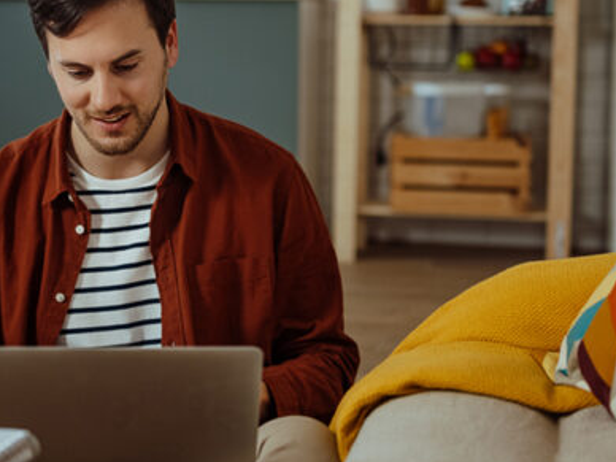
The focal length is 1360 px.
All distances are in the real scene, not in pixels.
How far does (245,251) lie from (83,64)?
33 cm

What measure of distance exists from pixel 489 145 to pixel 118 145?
323cm

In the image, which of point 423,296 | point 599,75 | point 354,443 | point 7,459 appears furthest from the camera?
point 599,75

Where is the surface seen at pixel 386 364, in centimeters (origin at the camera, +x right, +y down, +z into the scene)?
(10, 17, 170)

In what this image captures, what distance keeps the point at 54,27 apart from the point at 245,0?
3027 millimetres

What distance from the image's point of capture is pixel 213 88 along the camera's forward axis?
4.80 meters

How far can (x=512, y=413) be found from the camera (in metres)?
1.52

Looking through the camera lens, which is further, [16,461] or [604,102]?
[604,102]

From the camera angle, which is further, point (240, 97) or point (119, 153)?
point (240, 97)

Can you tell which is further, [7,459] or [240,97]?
[240,97]

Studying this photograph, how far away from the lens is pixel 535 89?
5170 millimetres

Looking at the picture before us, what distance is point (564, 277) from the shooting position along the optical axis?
1.77m

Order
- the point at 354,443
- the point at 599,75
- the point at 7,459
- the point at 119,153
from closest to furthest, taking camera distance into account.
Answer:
the point at 7,459, the point at 354,443, the point at 119,153, the point at 599,75

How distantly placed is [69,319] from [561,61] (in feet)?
10.8

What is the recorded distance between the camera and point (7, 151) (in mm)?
1837

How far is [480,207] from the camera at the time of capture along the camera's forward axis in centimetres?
487

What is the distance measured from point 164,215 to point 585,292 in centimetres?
56

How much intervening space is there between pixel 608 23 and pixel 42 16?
12.0ft

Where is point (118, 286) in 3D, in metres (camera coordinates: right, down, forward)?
(-0.25, 0.07, 1.79)

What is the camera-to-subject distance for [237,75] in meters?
4.77

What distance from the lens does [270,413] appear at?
171cm

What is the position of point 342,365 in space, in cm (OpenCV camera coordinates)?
(5, 18, 182)

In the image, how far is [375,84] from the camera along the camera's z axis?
5.28 metres
